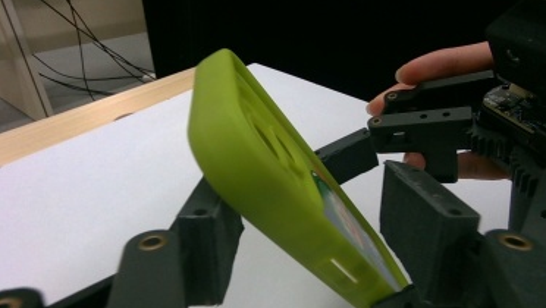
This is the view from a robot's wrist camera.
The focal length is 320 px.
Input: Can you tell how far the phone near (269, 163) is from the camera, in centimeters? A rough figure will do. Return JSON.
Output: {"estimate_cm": 7}
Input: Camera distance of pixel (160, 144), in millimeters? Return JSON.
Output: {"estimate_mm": 360}
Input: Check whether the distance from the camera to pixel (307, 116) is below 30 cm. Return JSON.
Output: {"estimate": false}
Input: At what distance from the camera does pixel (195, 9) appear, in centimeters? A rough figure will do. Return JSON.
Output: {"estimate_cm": 128}
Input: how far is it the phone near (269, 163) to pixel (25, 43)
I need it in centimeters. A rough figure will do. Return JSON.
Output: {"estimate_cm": 165}
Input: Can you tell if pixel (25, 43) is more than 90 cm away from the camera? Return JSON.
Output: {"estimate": true}
